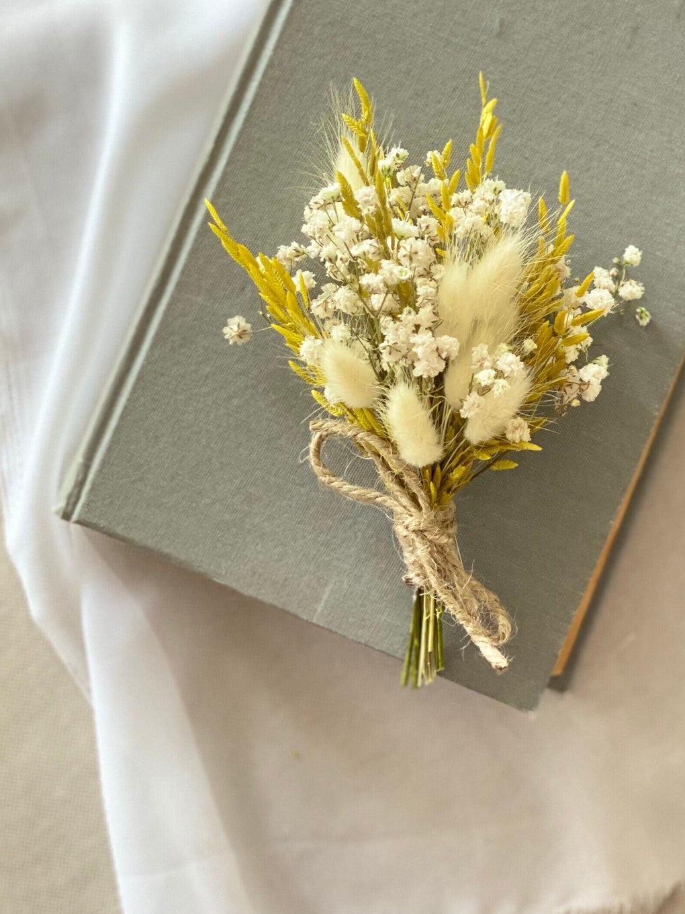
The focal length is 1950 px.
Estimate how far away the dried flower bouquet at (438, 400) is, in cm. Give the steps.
Edge pixels: (480, 75), (411, 686)
True span: about 15.3 cm
Apparent span = sqrt((480 - 411)^2 + (686 - 75)^2) = 615 px
Distance from the camera = focal length * true span / apparent span = 1950 * 15.3 / 615 = 48.5 cm
